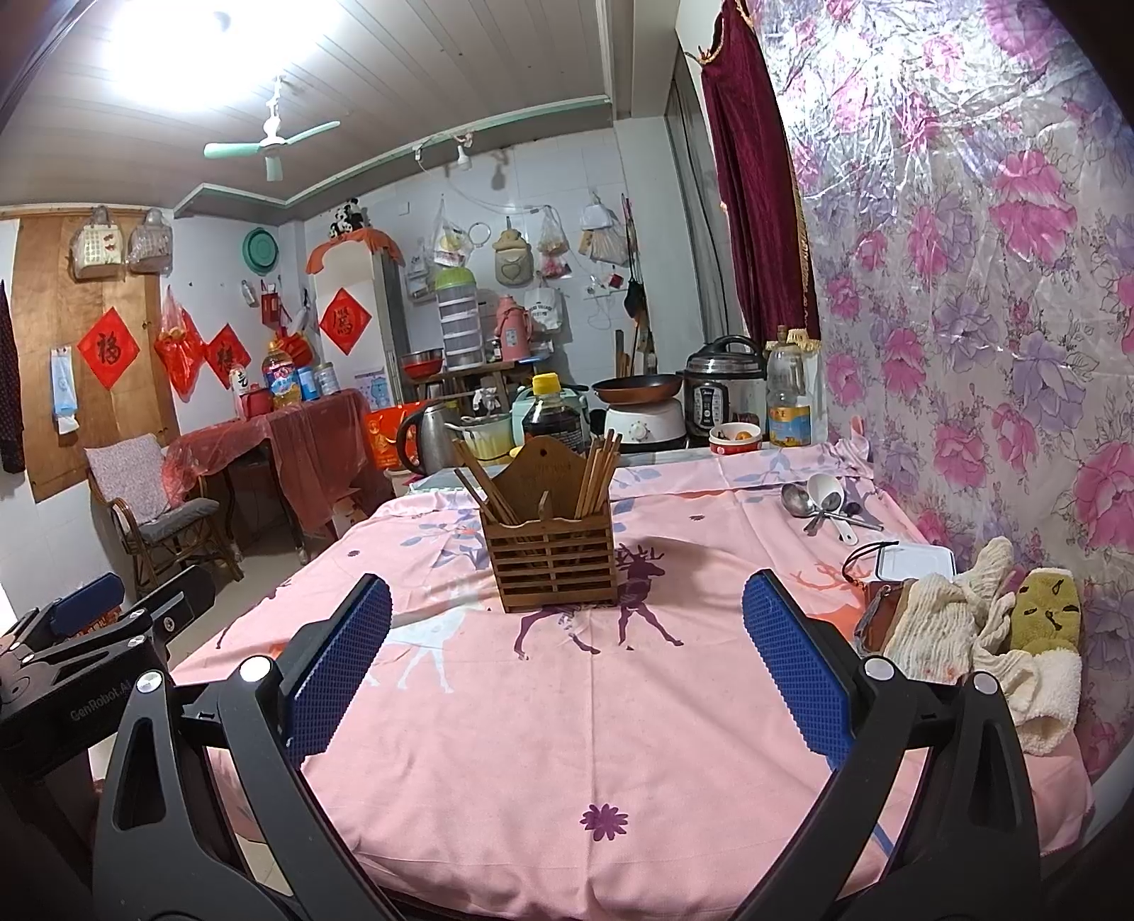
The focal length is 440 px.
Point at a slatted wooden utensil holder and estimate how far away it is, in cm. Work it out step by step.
Position in the image: (549, 553)
Opposite edges: (537, 438), (556, 604)
Size in the image = sqrt((556 - 537)^2 + (604 - 438)^2) = 167 px
Actual size ≈ 20.1 cm
Depth = focal length * actual size / size in the image = 440 * 20.1 / 167 = 53.0 cm
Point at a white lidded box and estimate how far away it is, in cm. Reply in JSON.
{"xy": [914, 562], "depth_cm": 39.8}
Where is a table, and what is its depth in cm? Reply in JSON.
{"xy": [567, 743], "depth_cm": 30.1}
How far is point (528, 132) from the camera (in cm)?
221.5
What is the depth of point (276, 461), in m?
1.60
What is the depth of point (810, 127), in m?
0.53
